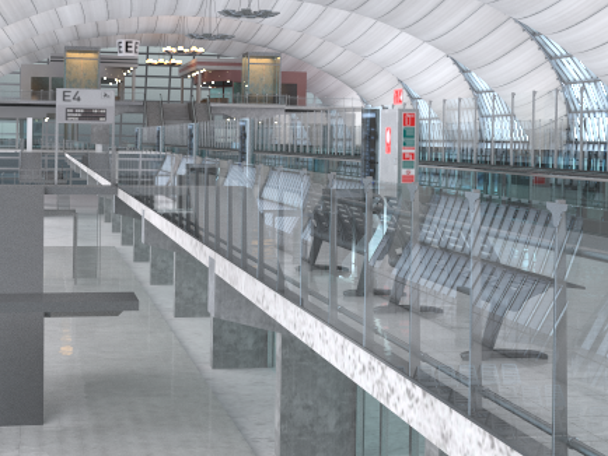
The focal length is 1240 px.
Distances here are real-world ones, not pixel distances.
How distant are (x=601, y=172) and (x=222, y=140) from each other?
1606 inches

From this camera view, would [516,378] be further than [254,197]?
No

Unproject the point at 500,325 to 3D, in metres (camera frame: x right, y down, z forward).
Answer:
(0.86, 0.42, 5.46)

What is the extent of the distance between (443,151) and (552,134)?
564cm

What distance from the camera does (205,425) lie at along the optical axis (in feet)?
90.5

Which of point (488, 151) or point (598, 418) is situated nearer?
point (598, 418)

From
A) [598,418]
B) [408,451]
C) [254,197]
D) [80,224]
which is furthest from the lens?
[80,224]

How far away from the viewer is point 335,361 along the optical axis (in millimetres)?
8566

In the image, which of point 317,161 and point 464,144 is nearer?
point 464,144

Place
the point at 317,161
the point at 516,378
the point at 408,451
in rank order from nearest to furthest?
1. the point at 516,378
2. the point at 408,451
3. the point at 317,161

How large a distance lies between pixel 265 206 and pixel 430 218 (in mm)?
4840

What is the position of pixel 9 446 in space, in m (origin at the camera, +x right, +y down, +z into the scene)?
(-5.93, 4.39, 25.57)

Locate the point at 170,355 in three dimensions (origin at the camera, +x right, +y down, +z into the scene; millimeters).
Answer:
(-3844, 3664, 36269)

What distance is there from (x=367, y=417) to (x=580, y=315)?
2031 cm

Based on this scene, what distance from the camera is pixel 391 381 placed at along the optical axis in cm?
721

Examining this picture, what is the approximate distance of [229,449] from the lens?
25.5 m

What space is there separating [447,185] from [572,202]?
16.6 ft

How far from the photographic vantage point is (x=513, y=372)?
17.4 feet

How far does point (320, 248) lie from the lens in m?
8.98

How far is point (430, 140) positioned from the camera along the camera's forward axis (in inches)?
1052

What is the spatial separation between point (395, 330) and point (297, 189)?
2884 mm

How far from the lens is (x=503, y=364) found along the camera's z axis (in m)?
5.43

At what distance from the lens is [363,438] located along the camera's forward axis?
24988mm
